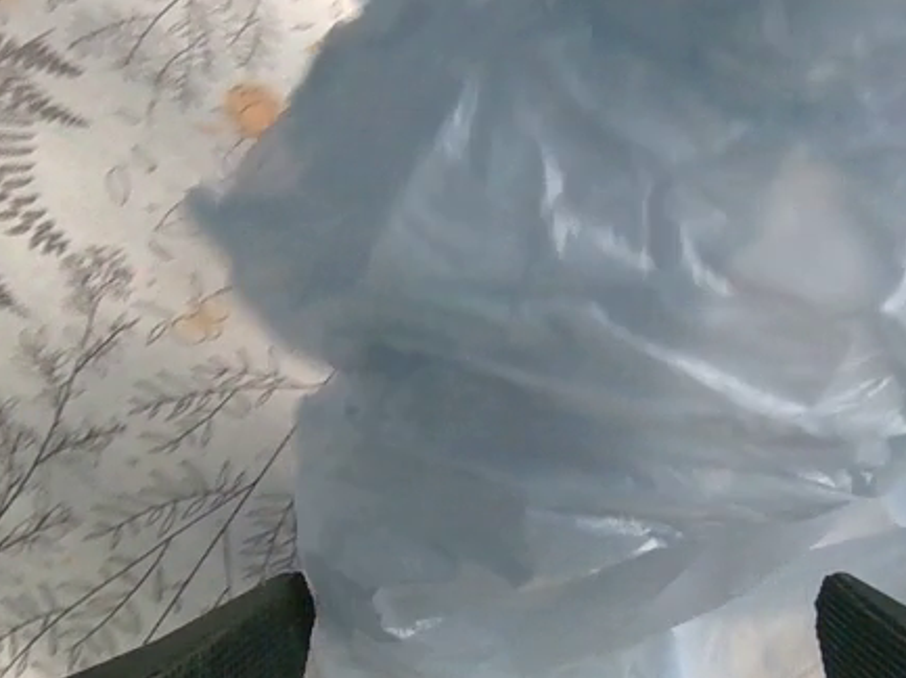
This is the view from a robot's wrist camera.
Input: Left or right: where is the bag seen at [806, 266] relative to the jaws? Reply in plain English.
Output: In the photo, the bag seen at [806, 266] is found to the right of the gripper.
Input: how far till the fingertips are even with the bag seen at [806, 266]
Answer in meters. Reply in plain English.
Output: Along the tool axis, the bag seen at [806, 266] sits beyond the tool tip by 0.012 m.
